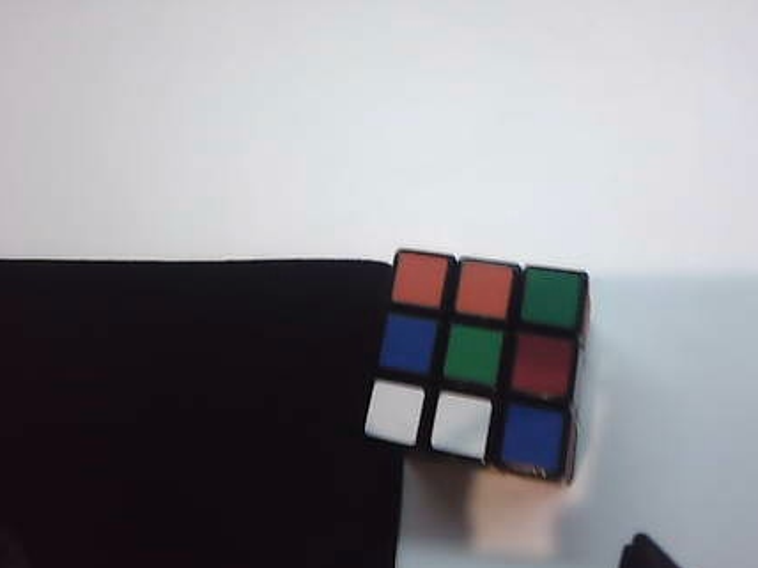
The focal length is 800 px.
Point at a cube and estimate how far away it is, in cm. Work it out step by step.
Position in the image: (482, 361)
Opposite edges: (467, 461), (493, 263)
Size in the image = sqrt((493 - 467)^2 + (461 - 263)^2) = 200 px
Physical size ≈ 5.7 cm
Distance = focal length * physical size / size in the image = 800 * 5.7 / 200 = 22.8 cm
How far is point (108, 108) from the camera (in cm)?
36.1
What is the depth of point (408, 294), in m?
0.239
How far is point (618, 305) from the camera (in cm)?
28.2
